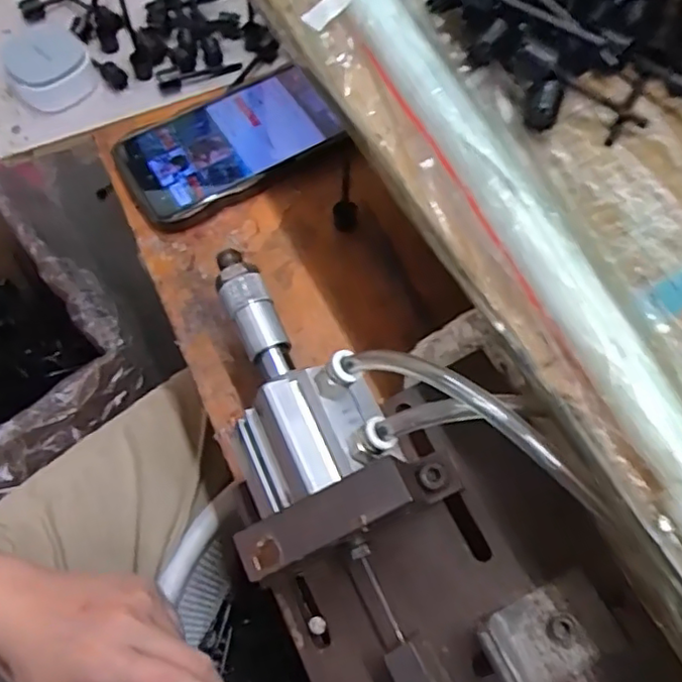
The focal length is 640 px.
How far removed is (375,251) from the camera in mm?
401

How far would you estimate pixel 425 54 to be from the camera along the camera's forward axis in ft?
0.905

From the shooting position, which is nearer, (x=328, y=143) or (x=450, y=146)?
(x=450, y=146)

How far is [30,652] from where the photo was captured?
1.075 feet

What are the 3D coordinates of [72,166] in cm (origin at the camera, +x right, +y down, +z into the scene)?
(-51.1, -33.1, 121.3)

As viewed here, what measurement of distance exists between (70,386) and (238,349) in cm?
34.1

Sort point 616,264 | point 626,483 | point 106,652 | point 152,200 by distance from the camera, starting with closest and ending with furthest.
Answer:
point 626,483 → point 616,264 → point 106,652 → point 152,200

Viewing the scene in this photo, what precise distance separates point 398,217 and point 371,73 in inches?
4.62

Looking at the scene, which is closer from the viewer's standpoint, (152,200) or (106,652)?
(106,652)

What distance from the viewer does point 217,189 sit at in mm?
413

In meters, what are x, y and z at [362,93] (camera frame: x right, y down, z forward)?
(0.010, -0.110, 0.283)

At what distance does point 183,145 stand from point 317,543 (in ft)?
0.944

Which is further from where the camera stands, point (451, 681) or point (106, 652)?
point (106, 652)

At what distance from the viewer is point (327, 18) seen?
0.296m

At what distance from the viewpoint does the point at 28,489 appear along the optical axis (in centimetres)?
50.0

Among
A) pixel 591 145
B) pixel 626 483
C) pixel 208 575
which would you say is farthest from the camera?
pixel 208 575

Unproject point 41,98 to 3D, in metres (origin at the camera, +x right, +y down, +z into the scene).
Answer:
(-0.208, -0.169, 0.444)

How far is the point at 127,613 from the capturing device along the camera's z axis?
0.341m

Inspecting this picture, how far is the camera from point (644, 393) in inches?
8.21

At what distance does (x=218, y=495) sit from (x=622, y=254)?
37.1 cm

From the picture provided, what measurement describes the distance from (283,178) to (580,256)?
0.238 m

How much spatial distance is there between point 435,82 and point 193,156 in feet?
0.663

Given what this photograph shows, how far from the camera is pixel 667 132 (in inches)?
10.88
